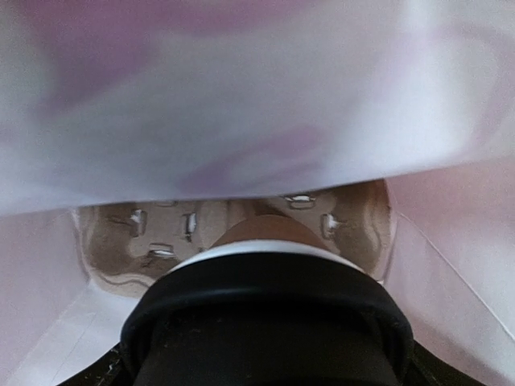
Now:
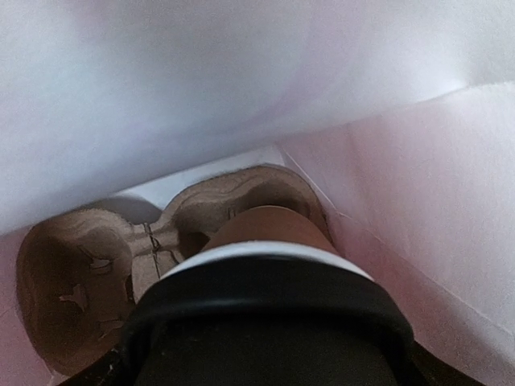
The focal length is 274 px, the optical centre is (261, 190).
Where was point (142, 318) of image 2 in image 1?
on the gripper
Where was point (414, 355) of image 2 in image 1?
on the gripper
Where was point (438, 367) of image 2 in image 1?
on the gripper
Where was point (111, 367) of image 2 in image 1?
on the gripper
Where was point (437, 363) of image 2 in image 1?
on the gripper
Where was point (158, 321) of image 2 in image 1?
on the gripper
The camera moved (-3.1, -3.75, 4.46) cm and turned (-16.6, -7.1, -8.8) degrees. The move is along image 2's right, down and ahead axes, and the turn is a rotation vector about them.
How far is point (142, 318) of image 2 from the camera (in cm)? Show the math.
In image 1: it moves with the camera, so can't triangulate
Depth ~ 5.7 cm
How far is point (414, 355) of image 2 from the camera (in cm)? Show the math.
In image 1: it moves with the camera, so can't triangulate
Depth ~ 6.2 cm
